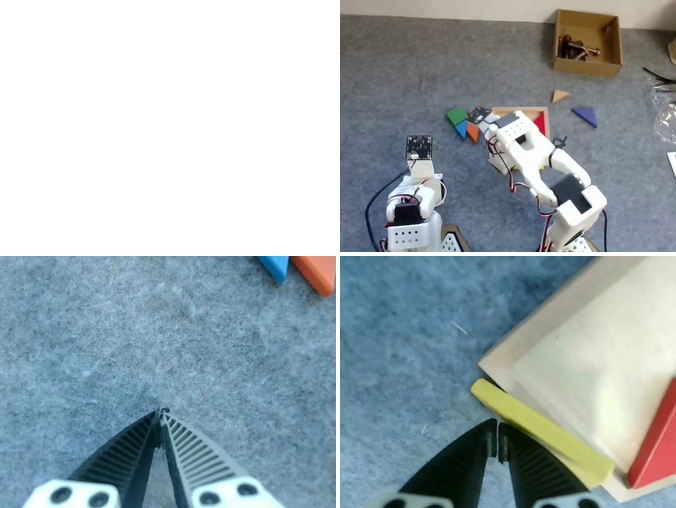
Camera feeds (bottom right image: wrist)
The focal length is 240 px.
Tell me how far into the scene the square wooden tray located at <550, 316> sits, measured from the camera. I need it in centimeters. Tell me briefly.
I'd say 9.5 cm.
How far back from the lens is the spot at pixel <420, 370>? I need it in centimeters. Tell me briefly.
The depth is 11.4 cm.
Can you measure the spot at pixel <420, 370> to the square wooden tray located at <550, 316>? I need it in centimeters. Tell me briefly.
6.6 cm or so.
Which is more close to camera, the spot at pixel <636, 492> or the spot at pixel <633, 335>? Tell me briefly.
The spot at pixel <633, 335> is nearer.
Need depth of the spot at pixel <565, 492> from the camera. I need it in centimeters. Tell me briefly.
It's 8.1 cm away.
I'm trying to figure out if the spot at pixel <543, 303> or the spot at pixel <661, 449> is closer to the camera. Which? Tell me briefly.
The spot at pixel <543, 303>, by the look of it.
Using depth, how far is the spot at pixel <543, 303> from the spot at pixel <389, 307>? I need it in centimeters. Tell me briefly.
It comes to 6.4 cm.
